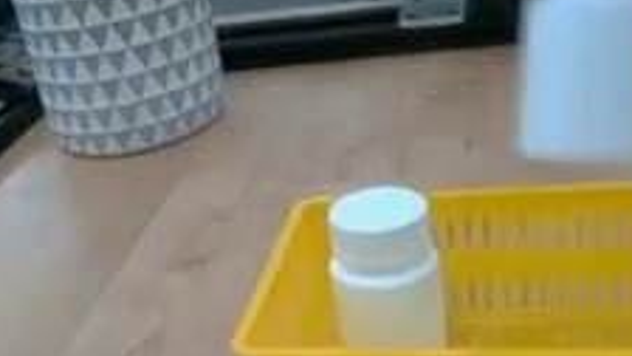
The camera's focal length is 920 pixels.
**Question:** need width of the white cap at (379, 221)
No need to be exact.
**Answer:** 3 centimeters.

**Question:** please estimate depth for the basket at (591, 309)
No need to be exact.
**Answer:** 36 centimeters.

